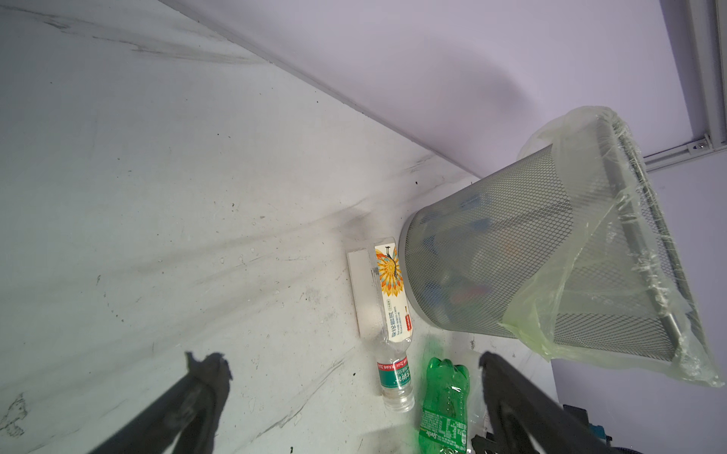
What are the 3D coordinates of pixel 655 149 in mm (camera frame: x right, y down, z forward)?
(711, -164, 609)

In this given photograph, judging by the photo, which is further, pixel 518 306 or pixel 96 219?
pixel 518 306

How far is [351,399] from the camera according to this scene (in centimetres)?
32.5

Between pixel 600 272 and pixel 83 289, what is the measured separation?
43.1 cm

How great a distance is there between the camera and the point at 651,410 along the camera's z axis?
56.5 centimetres

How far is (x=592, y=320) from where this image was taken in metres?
0.229

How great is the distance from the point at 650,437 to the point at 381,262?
76.6 centimetres

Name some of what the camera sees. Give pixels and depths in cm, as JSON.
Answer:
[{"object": "sunflower-labelled bottle", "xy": [393, 306], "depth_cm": 31.9}]

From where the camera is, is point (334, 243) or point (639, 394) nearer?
point (334, 243)

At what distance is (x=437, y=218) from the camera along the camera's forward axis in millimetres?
397

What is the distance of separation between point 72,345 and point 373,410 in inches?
12.42

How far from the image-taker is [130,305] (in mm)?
229

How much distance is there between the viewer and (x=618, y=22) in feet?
1.153

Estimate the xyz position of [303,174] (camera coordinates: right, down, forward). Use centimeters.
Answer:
(-7.9, -6.5, 36.6)

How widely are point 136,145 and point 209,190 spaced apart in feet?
0.251

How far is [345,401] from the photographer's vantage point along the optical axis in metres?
0.321

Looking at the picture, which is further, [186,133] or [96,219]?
[186,133]

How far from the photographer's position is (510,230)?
0.283 metres
